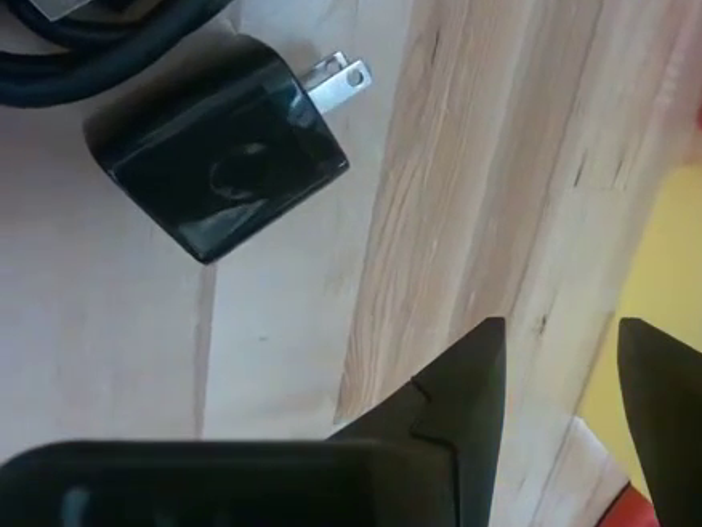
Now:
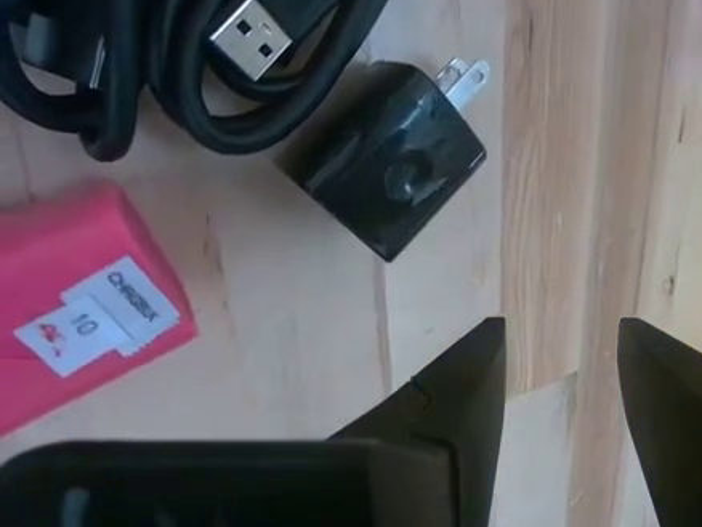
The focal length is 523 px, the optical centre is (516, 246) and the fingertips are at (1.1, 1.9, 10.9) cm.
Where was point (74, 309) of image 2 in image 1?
out of view
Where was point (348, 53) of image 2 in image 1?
[202, 14]
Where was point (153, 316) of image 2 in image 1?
out of view
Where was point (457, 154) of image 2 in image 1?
[312, 157]
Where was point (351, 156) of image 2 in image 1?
[171, 135]
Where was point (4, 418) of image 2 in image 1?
out of view
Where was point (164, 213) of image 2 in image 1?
out of view
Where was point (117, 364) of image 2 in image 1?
out of view
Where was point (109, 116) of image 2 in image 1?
out of view
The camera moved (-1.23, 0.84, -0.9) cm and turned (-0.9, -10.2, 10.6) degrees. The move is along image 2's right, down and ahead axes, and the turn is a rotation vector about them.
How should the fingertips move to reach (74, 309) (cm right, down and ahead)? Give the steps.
In image 1: out of view, so can't triangulate
Depth ≈ 9.0 cm
Right of the camera = (x - centre x) * depth / focal length = (74 - 516) * 9.0 / 523 = -7.6 cm
Down from the camera = (y - centre y) * depth / focal length = (309 - 246) * 9.0 / 523 = 1.1 cm
From the fingertips = (right, down, depth) - fingertips = (-7.6, 1.1, 9.0) - (1.1, 1.9, 10.9) = (-8.7, -0.8, -1.9) cm
Between the fingers? no
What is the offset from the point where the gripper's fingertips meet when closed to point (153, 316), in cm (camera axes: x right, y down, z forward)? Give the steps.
In image 1: out of view, so can't triangulate
Depth ≈ 9.8 cm
Right of the camera = (x - centre x) * depth / focal length = (153 - 516) * 9.8 / 523 = -6.8 cm
Down from the camera = (y - centre y) * depth / focal length = (316 - 246) * 9.8 / 523 = 1.3 cm
From the fingertips = (right, down, depth) - fingertips = (-6.8, 1.3, 9.8) - (1.1, 1.9, 10.9) = (-7.9, -0.6, -1.1) cm
Between the fingers? no
